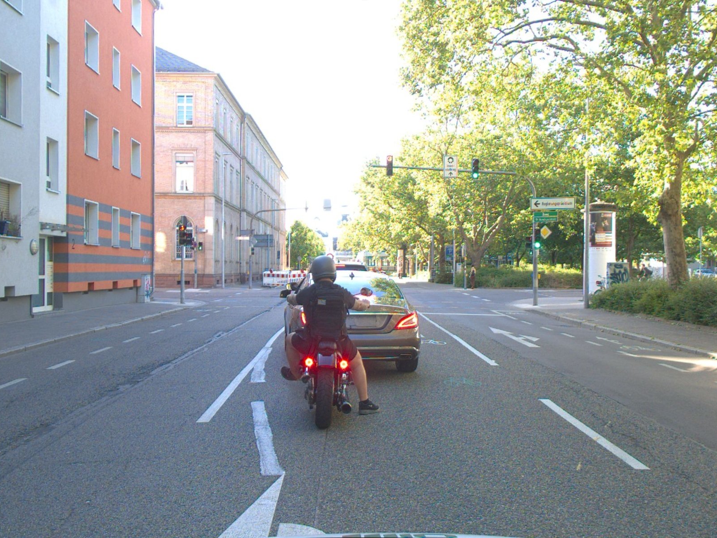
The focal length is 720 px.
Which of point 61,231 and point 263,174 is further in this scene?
point 263,174

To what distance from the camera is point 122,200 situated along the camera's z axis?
88.7ft

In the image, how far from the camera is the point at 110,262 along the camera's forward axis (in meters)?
25.7

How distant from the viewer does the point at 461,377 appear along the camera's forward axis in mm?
10093

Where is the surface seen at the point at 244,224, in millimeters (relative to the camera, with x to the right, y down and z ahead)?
(-9499, -3513, 60568)

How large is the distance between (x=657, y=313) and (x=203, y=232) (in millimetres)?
33408

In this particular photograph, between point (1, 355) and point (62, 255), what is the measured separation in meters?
9.62

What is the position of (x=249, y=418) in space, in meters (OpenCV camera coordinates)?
(-1.11, 1.46, 7.44)

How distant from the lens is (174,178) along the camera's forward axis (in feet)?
158

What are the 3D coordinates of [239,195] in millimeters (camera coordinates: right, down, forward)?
(-9828, -5758, 59842)

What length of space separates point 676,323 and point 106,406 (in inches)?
622

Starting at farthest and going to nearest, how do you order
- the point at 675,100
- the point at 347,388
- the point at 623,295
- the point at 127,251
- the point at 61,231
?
the point at 127,251
the point at 623,295
the point at 61,231
the point at 675,100
the point at 347,388

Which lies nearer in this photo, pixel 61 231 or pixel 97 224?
pixel 61 231

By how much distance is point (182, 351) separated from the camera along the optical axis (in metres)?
13.6

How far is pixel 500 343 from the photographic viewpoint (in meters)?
15.2

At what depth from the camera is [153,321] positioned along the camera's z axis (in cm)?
2146

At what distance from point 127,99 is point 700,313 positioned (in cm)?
2104

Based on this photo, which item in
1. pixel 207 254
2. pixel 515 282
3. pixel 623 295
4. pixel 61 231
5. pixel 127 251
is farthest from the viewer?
pixel 515 282

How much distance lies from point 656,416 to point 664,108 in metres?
12.1

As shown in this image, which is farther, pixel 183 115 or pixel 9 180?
pixel 183 115

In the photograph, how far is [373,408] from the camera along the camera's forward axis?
7584 millimetres

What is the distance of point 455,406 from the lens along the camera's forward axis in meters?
8.07

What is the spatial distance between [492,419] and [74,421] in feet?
14.1
